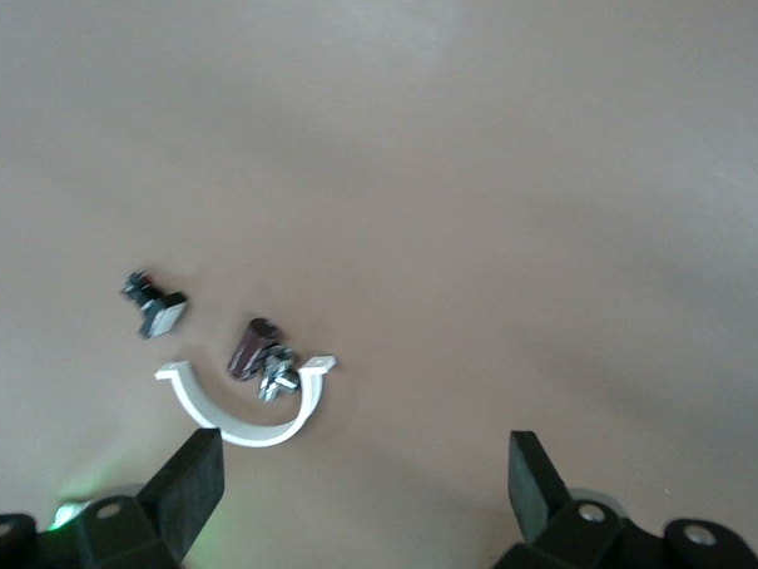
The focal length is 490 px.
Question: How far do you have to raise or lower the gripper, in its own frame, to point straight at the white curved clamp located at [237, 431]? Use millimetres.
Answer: down by 137

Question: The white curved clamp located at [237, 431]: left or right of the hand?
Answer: left

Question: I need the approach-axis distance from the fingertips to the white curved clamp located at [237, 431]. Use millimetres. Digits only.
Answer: 342

